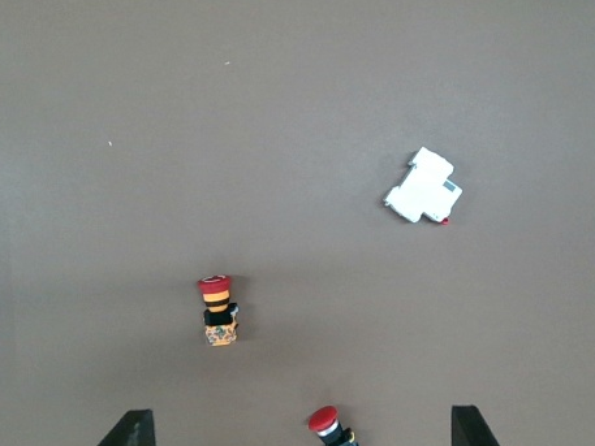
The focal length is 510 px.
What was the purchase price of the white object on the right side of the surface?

The price of the white object cannot be determined from the photo.

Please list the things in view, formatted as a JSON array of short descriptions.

["white plastic device with a small red part", "red-topped figure with yellow and black bands and a patterned base", "partly visible figure with a red top and dark body", "two dark gripper fingers", "greyish-brown surface"]

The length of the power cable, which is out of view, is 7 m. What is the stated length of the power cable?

7 m

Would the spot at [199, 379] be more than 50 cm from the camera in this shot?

Yes.

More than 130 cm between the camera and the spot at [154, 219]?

No.

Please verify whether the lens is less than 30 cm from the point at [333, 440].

No.

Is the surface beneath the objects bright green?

No, it is greyish-brown.

